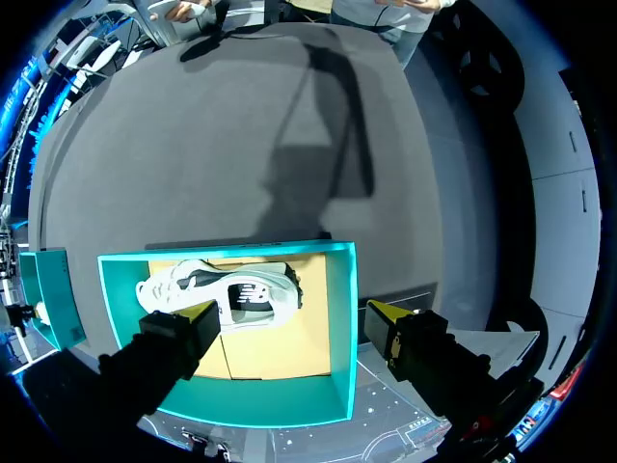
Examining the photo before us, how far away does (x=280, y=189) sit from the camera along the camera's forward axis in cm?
35.4

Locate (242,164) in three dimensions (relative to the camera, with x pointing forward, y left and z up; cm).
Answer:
(34.8, 10.9, 12.1)

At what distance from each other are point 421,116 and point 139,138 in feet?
2.248

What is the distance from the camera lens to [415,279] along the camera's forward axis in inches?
14.88

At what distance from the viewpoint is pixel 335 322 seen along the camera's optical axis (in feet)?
0.990

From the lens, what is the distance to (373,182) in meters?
0.371

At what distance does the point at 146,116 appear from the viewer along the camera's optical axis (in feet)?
1.064

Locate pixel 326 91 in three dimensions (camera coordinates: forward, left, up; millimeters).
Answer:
(363, -51, 301)

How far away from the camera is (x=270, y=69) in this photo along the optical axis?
35.1cm

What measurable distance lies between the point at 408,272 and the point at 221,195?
0.396 metres

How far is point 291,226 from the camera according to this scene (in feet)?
1.165

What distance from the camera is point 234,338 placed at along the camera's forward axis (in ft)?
1.108

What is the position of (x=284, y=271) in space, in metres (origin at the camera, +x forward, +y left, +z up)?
(0.311, 0.027, -0.063)

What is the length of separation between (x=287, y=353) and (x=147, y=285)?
29.0cm

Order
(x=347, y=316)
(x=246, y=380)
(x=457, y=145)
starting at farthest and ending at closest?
(x=457, y=145)
(x=246, y=380)
(x=347, y=316)

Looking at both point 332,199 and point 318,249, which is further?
point 332,199

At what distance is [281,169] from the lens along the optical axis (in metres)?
0.354

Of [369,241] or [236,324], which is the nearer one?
[236,324]

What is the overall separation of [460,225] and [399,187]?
0.683 feet

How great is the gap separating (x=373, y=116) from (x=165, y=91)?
1.655 feet

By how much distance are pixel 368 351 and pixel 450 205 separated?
15.07 inches

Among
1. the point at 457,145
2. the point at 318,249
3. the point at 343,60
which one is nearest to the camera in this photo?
the point at 318,249
